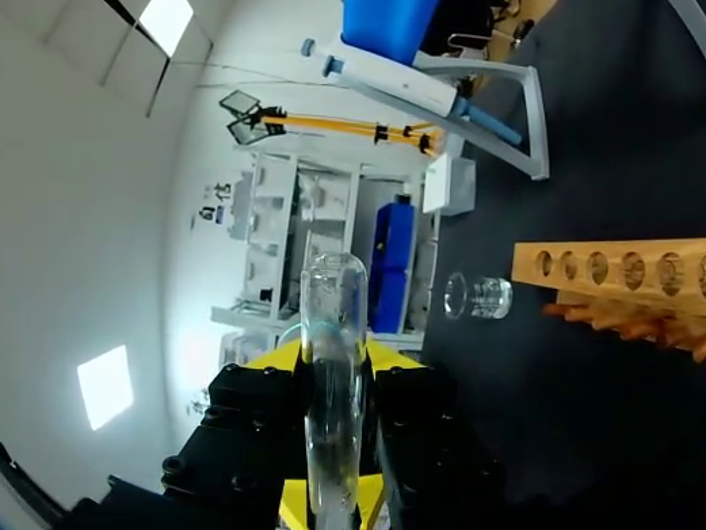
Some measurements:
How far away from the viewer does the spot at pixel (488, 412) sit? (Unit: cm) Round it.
35 centimeters
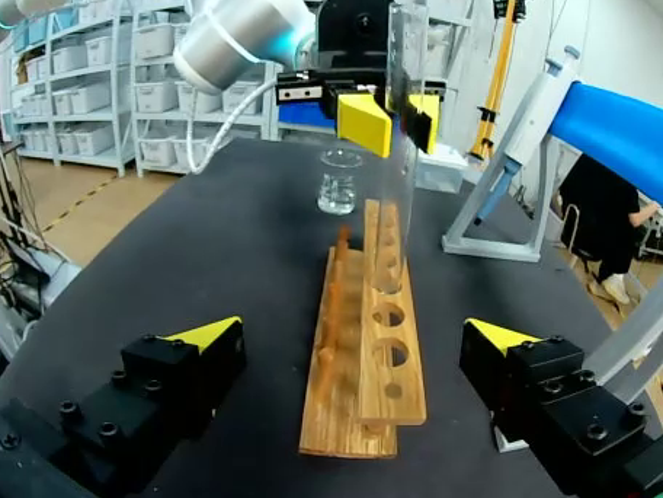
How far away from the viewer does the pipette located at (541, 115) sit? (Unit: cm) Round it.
23 centimeters
